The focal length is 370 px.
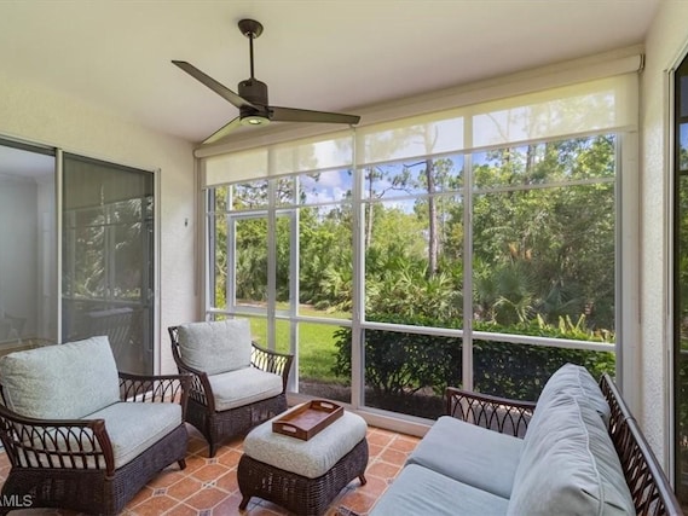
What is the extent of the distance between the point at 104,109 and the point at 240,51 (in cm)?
178

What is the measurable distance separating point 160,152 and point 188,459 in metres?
3.05

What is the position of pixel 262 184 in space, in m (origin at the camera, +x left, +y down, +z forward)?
(0.89, -0.80, 4.06)

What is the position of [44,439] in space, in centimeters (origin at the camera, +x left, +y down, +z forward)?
(159, 96, 195)

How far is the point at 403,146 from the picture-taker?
3.19 metres

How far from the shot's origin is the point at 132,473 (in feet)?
6.76

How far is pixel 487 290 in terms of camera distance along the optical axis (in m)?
2.98

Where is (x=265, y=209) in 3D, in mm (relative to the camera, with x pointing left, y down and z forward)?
(853, -523, 4029)

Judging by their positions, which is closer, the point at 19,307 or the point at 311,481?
the point at 311,481

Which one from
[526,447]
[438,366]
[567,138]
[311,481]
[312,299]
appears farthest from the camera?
[312,299]

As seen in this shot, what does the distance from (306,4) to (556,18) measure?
1.45 metres

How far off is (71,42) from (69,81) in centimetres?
66

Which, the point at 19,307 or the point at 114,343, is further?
the point at 114,343

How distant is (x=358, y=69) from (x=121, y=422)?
280 centimetres

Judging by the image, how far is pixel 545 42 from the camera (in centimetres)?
243

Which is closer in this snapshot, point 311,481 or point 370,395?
point 311,481

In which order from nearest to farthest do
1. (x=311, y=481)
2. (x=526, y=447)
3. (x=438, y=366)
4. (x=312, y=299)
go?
(x=526, y=447) → (x=311, y=481) → (x=438, y=366) → (x=312, y=299)

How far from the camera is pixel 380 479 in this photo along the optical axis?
8.08 ft

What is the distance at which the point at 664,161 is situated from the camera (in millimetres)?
2000

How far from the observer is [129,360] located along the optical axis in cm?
379

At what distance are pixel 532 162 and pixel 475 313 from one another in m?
1.22

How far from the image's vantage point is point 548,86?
266cm

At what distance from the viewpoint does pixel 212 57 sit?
255 cm
